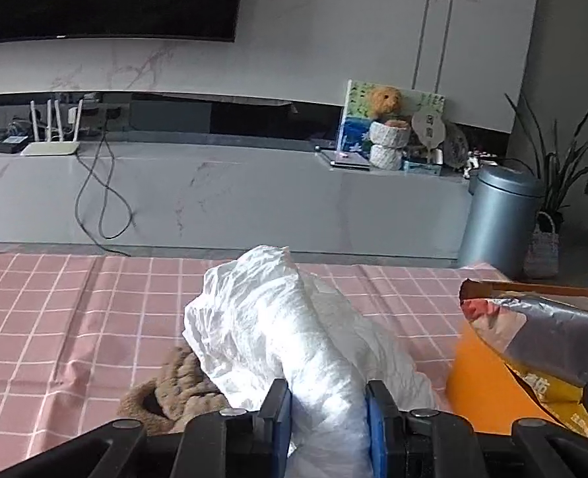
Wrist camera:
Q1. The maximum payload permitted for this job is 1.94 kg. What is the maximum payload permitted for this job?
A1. The maximum permitted payload is 1.94 kg.

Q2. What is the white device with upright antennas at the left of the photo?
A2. It is a wireless router.

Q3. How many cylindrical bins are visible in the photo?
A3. One bin.

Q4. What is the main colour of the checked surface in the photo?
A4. The checked surface is mainly pink.

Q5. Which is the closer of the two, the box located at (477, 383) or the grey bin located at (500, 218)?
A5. box

